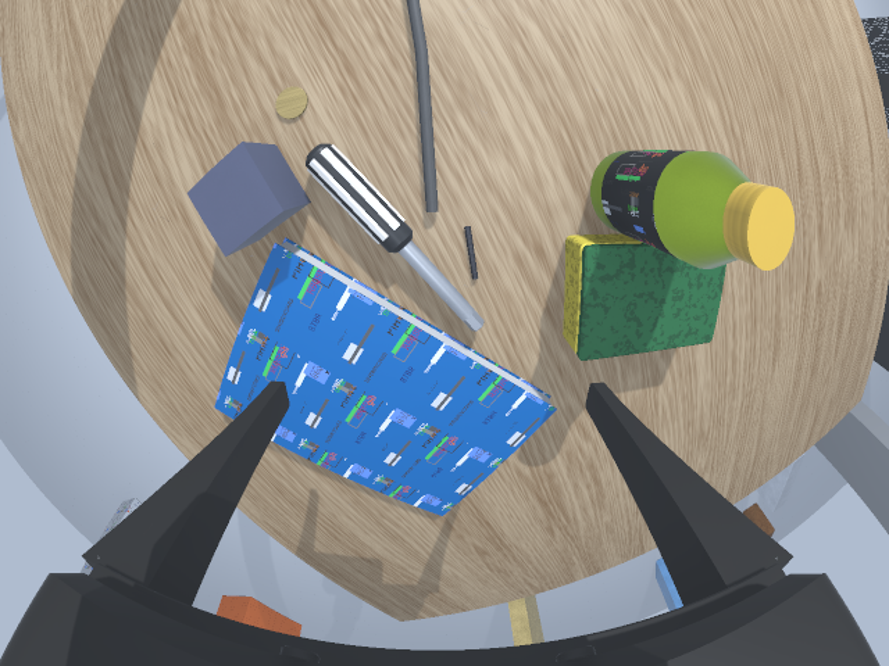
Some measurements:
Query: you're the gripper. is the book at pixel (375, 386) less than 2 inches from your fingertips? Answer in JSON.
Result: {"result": false}
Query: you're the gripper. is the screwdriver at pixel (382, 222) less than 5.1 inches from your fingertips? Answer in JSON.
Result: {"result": true}
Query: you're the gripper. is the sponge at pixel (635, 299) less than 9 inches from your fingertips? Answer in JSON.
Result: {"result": true}
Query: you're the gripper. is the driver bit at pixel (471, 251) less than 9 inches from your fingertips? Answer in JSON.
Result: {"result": true}
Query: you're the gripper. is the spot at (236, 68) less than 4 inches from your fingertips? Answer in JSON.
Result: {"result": false}
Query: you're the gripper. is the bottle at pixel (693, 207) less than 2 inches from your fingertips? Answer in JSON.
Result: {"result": false}
